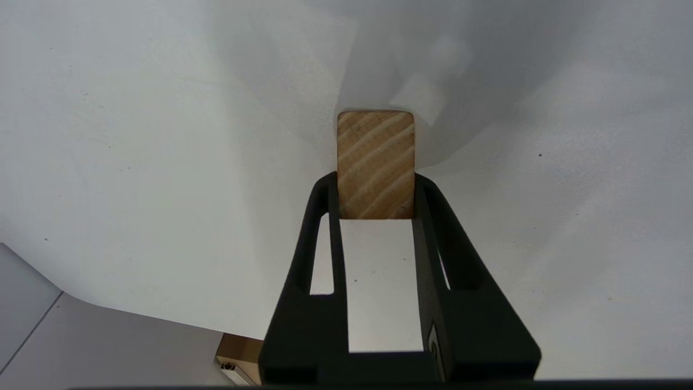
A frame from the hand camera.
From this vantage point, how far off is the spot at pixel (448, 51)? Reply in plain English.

The spot at pixel (448, 51) is at a depth of 98 mm.

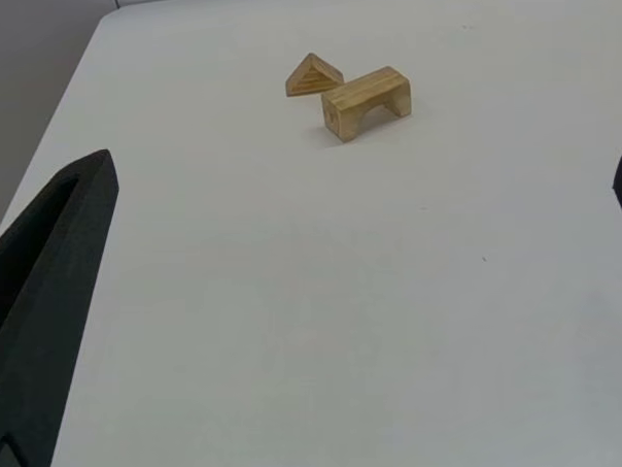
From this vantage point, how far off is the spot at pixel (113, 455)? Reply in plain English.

The spot at pixel (113, 455) is at a depth of 331 mm.

